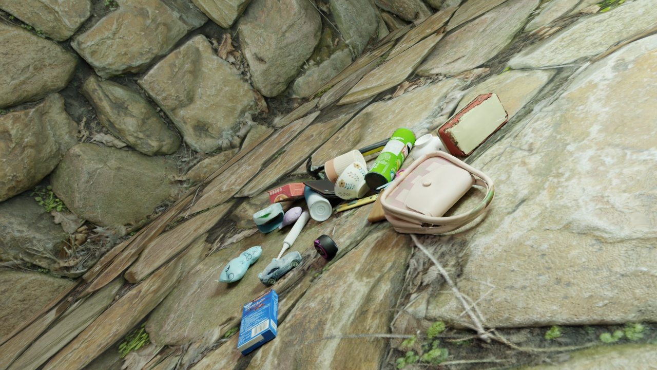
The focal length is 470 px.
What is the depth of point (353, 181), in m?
1.273
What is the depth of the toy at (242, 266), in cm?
135.5
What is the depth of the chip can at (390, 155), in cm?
132.2
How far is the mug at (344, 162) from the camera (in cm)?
148.4
